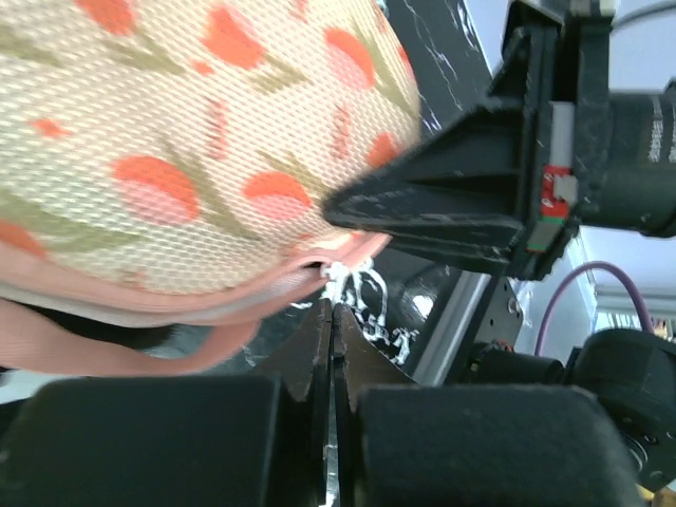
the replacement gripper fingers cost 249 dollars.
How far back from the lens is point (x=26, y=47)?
0.105 metres
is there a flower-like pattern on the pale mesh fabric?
yes, it has orange and pink flower-like shapes with green leaves.
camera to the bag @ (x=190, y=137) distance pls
0.133 metres
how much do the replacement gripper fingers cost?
249 dollars
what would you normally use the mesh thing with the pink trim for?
it looks like a bag, so it's normally used for holding and carrying things.
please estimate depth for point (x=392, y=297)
0.279 metres
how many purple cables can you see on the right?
there is one purple cable.
